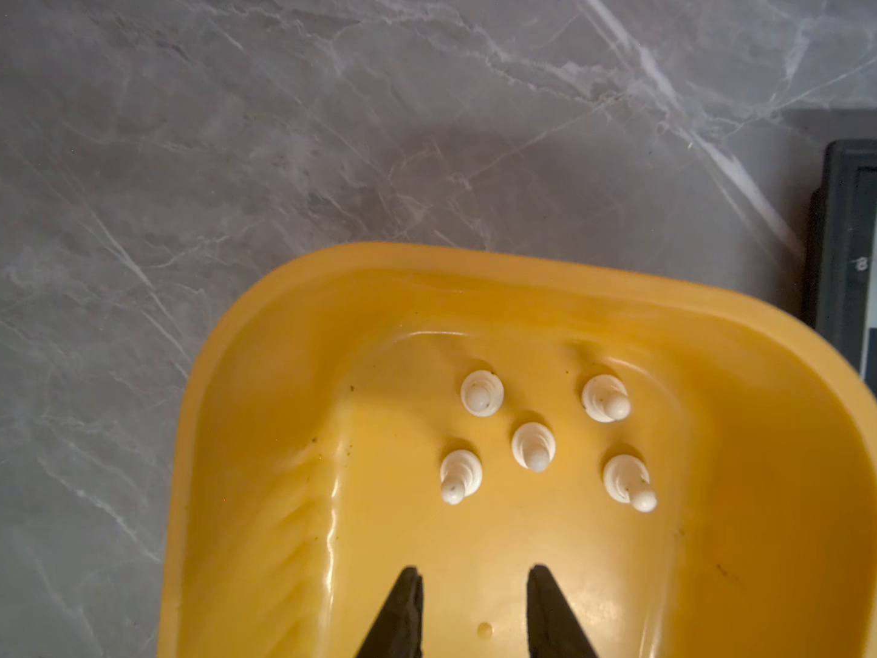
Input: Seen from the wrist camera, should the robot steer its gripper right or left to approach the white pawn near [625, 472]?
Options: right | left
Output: right
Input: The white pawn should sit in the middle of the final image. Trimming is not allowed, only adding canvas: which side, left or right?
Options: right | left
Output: right
